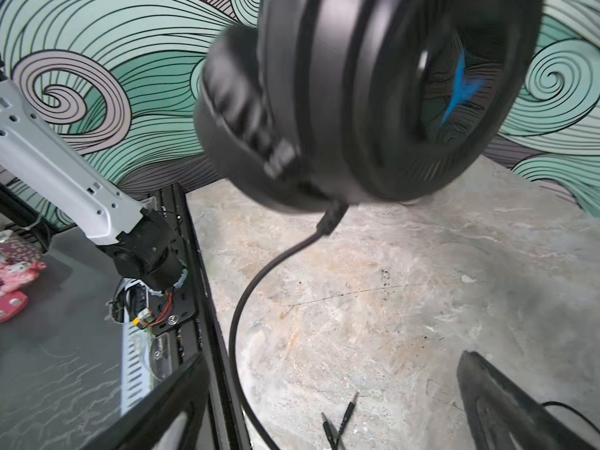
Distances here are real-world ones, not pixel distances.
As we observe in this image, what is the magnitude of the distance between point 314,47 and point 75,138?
0.742m

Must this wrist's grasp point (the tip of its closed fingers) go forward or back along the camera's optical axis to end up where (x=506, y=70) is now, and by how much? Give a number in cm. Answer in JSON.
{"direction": "back", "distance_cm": 2.1}

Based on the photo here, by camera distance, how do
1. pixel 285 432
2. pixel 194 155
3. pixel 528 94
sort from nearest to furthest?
1. pixel 285 432
2. pixel 528 94
3. pixel 194 155

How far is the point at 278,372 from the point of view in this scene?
1.258 feet

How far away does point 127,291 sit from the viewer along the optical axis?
20.76 inches

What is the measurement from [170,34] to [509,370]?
82.8 cm

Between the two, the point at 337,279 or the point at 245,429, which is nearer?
the point at 245,429

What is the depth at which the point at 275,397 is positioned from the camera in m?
0.364

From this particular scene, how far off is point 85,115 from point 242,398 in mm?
619

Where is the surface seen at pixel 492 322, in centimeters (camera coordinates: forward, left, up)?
(35.7, -29.8, -14.1)

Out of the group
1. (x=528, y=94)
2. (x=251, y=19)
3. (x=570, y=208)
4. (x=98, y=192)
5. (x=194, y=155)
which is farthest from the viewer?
(x=194, y=155)

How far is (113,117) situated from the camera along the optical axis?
61.6 centimetres

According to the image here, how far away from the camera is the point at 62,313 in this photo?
531mm

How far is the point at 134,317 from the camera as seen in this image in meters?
0.489

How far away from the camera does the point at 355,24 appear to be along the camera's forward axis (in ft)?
0.193

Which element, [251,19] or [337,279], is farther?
[251,19]

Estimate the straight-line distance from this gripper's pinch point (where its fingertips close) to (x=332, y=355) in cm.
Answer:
31.9

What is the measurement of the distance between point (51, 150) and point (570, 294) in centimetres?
74.3

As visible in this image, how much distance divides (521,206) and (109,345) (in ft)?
2.660

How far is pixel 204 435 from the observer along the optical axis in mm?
355

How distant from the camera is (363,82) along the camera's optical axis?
0.063 metres

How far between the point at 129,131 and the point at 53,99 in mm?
121

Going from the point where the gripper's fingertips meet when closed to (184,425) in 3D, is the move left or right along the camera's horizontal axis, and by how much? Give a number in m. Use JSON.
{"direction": "left", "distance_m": 0.048}

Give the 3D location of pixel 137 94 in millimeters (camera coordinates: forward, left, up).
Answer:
(607, 351, 270)

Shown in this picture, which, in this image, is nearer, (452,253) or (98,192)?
(98,192)

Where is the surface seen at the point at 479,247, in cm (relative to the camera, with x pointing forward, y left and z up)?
(44.1, -34.1, -4.0)

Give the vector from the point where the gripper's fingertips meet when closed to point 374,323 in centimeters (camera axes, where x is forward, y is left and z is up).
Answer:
(30.2, -11.1, -9.9)
